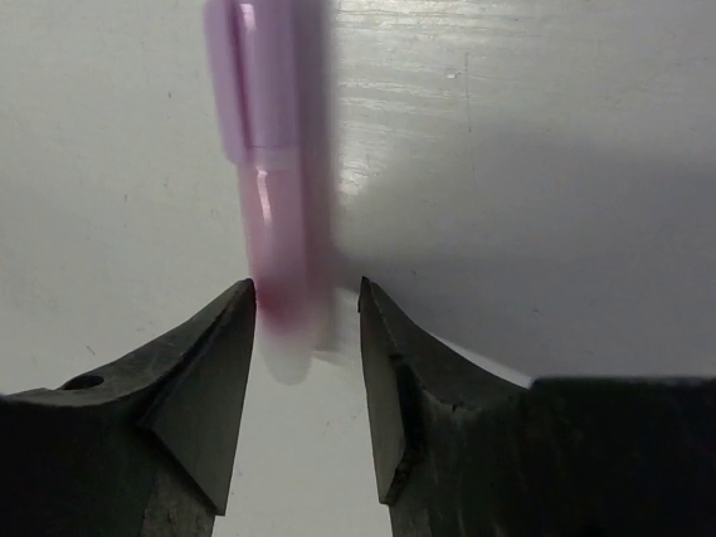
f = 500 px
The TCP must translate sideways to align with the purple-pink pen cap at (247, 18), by 0.5 inches to the left.
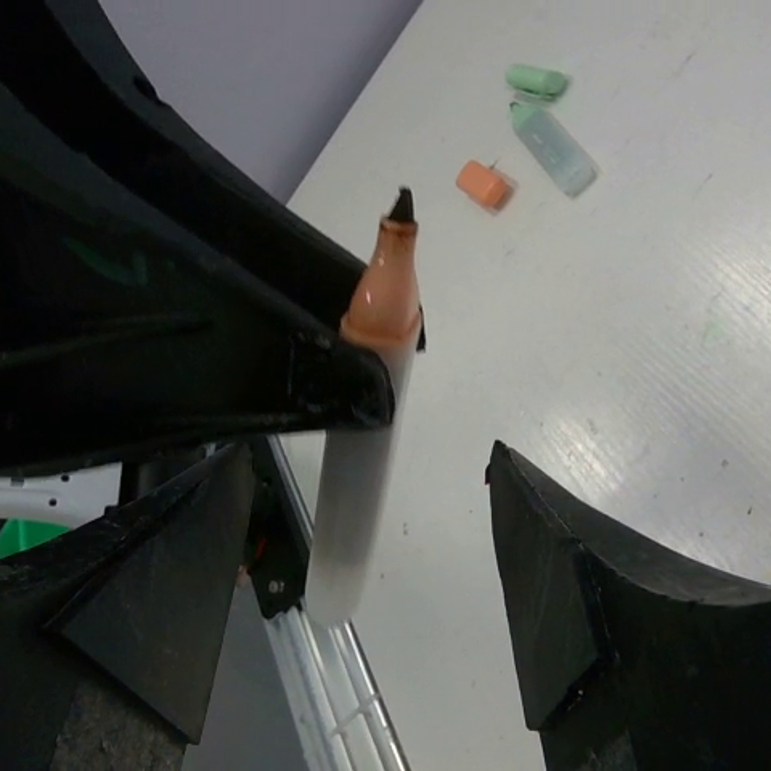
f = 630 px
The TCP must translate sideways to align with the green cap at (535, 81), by 4.2 inches to the right.
